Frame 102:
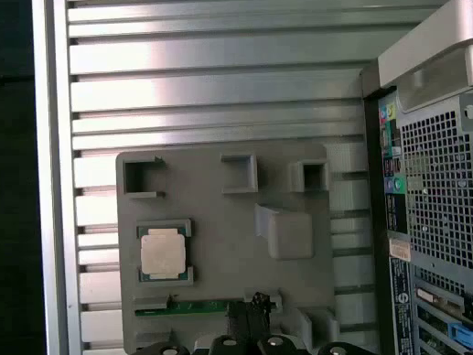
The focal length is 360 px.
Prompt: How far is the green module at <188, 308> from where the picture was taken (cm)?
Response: 35.7 cm

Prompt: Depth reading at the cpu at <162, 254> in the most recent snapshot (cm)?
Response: 34.8 cm

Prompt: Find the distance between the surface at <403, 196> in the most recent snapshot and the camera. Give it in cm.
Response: 33.7 cm

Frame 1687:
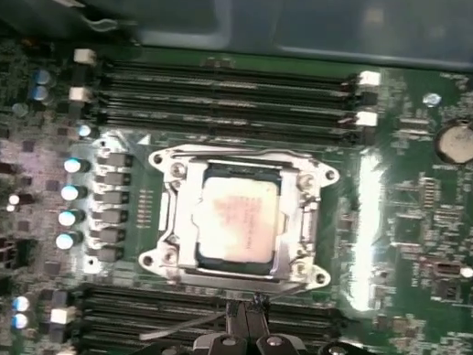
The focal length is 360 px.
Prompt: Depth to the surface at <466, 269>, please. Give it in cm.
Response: 19.0 cm

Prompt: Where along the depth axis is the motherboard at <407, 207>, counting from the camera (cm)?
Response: 20.2 cm

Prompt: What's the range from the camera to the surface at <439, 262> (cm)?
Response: 19.0 cm

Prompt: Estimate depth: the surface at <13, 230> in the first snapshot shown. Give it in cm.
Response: 117.2 cm

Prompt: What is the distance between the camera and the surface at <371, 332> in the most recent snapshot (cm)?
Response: 20.0 cm

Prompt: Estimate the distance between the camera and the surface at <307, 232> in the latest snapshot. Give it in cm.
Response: 19.6 cm

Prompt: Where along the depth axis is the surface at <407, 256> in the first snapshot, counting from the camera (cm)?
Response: 33.5 cm

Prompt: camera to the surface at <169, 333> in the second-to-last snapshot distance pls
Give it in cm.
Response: 35.9 cm

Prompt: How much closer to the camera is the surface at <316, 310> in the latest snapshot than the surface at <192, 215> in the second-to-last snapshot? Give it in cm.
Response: 17.0 cm

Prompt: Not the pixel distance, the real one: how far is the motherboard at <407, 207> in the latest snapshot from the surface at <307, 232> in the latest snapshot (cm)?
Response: 5.8 cm

